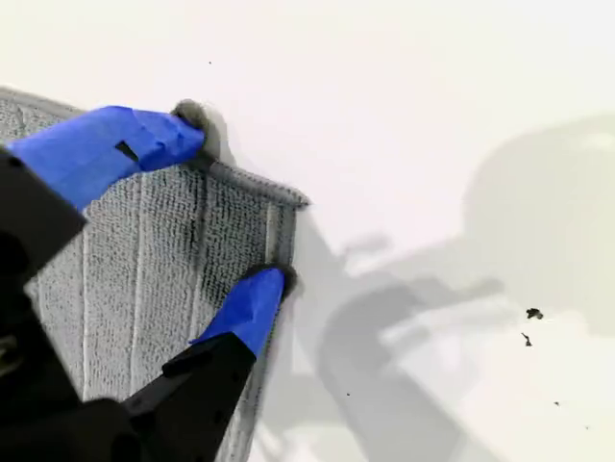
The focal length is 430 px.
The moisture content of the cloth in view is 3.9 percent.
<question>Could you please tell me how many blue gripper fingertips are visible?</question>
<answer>Two fingertips</answer>
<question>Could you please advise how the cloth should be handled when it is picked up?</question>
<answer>Please grip it gently near an edge and lift it slowly so that it doesn't slip or bunch up.</answer>
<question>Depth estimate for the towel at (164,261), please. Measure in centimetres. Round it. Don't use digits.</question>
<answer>Eighteen centimetres.</answer>
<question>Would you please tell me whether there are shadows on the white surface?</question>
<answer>Yes, there are shadows on the white surface.</answer>
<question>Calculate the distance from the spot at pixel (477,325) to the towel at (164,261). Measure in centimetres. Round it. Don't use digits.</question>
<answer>Twelve centimetres.</answer>
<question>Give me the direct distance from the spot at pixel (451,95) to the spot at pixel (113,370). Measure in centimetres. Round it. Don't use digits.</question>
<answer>Nineteen centimetres.</answer>
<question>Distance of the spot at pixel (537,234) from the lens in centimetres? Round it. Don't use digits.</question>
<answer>Twelve centimetres.</answer>
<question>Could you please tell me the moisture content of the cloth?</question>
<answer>The moisture content of the cloth is 3.9 percent.</answer>
